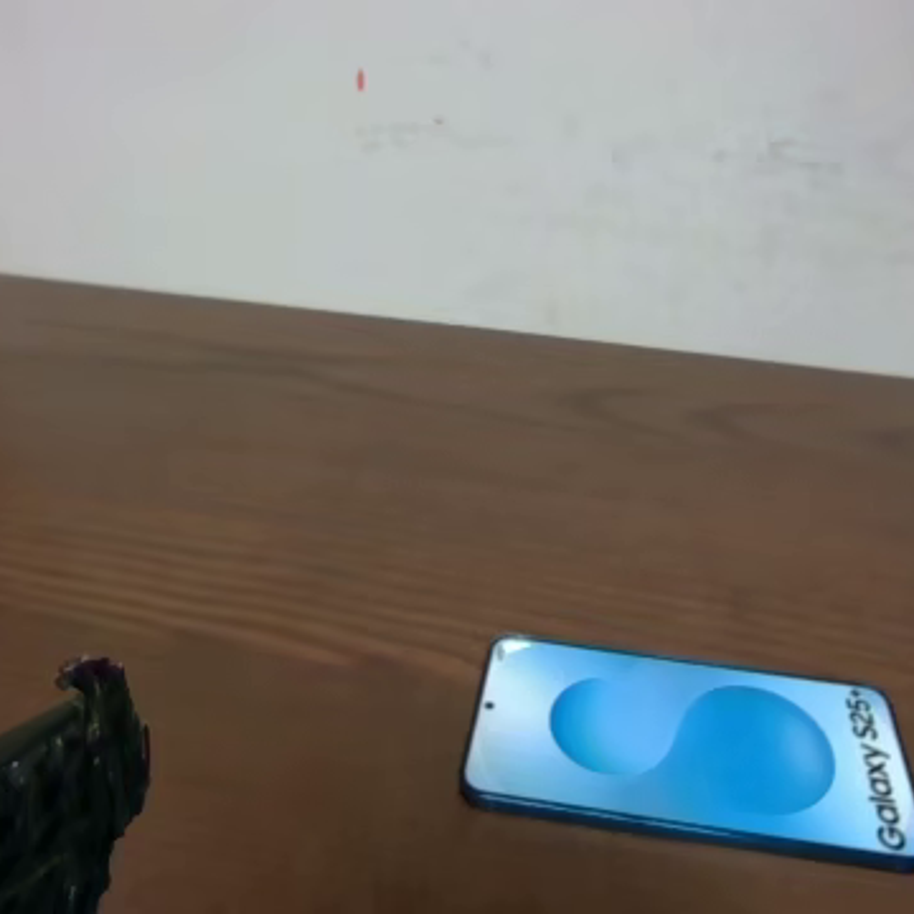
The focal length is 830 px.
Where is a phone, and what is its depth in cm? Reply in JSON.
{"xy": [623, 740], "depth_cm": 29.4}
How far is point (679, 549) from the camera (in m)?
0.405
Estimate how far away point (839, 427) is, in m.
0.524
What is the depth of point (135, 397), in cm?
49.5
